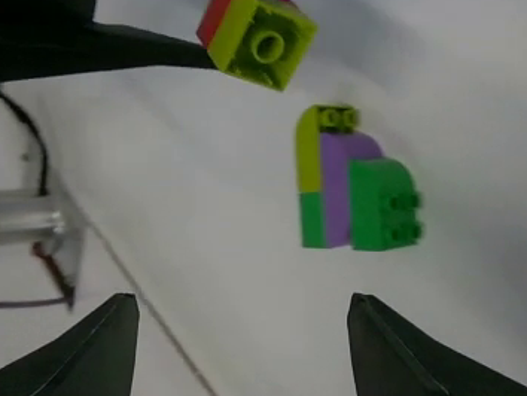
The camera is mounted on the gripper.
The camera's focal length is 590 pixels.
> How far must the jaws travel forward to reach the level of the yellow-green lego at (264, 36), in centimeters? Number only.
12.8
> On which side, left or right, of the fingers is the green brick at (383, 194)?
right
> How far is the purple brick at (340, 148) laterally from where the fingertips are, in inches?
2.0 to the right
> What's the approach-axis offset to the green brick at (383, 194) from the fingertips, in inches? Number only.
4.8
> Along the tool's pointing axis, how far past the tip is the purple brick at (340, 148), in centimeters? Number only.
15.0
